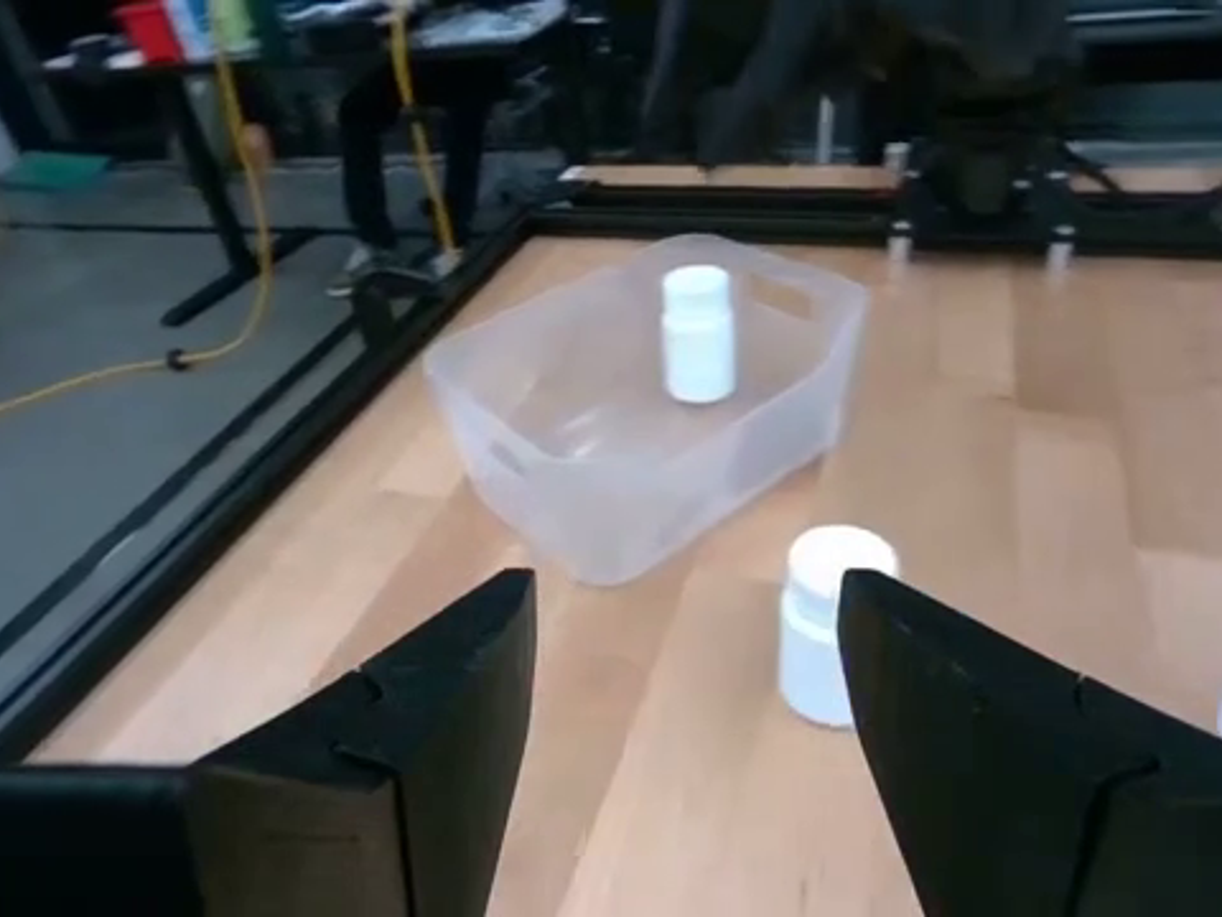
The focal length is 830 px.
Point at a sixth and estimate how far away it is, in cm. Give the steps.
Position in the image: (698, 329)
Edge pixels: (698, 266), (698, 403)
Span in the image = 403 − 266 = 137 px
Real span ≈ 7.9 cm
Distance from the camera = focal length × real span / span in the image = 830 × 7.9 / 137 = 47.9 cm
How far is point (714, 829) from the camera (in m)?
0.286
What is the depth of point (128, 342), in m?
2.746
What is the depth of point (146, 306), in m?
2.963
